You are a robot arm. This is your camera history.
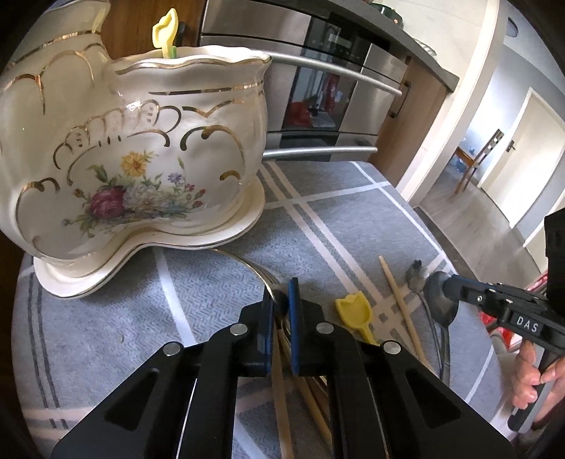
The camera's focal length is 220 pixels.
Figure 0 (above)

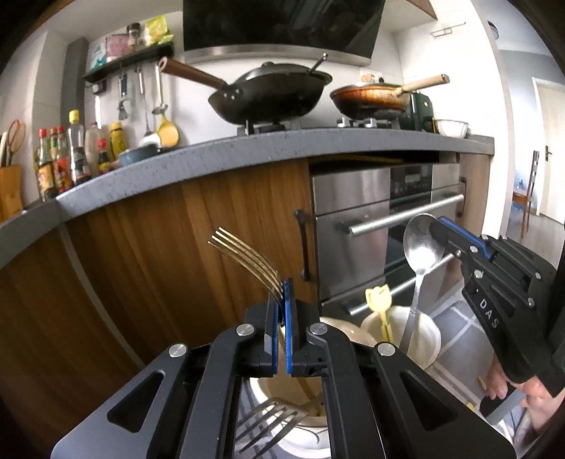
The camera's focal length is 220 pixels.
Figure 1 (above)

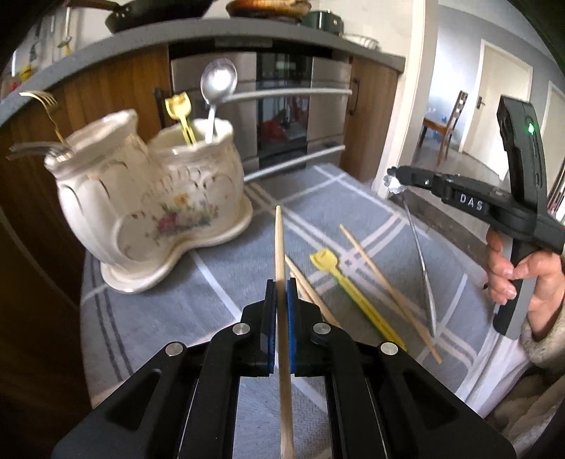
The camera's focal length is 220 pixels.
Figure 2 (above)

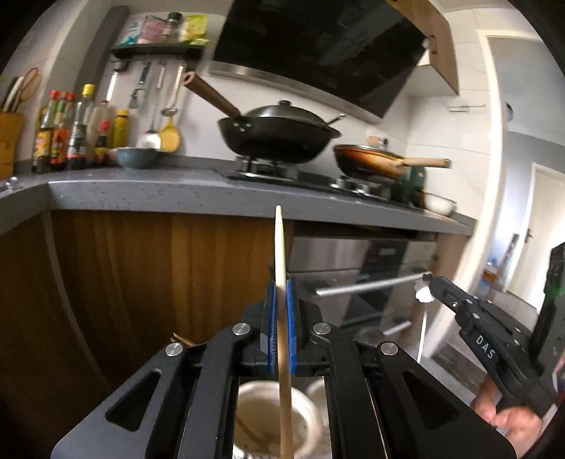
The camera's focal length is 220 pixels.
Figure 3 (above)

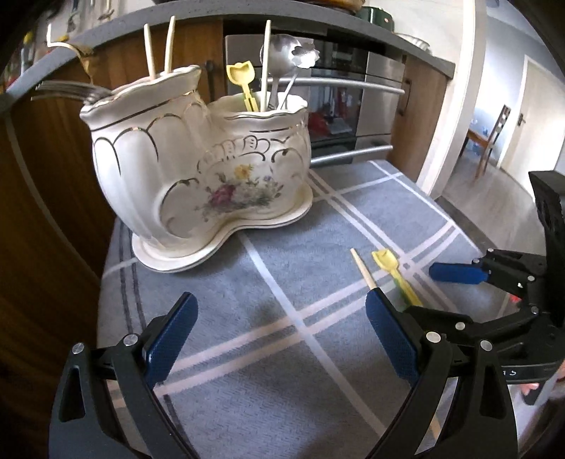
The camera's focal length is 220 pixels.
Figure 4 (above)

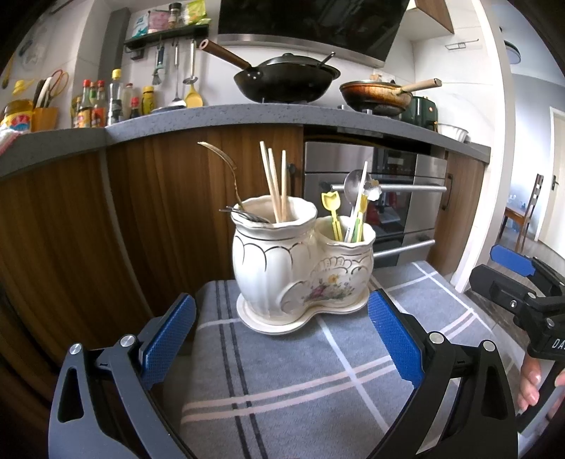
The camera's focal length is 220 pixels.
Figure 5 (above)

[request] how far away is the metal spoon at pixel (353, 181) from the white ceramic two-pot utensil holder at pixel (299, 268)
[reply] 15.5 cm
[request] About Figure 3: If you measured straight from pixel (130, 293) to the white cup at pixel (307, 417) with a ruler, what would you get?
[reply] 35.2 cm
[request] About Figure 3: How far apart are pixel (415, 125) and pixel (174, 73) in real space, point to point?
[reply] 138.3 cm
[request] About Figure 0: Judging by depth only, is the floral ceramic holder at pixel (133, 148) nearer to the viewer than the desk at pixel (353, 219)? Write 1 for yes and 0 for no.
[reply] 1
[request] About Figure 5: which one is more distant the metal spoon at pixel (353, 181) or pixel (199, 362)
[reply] The metal spoon at pixel (353, 181)
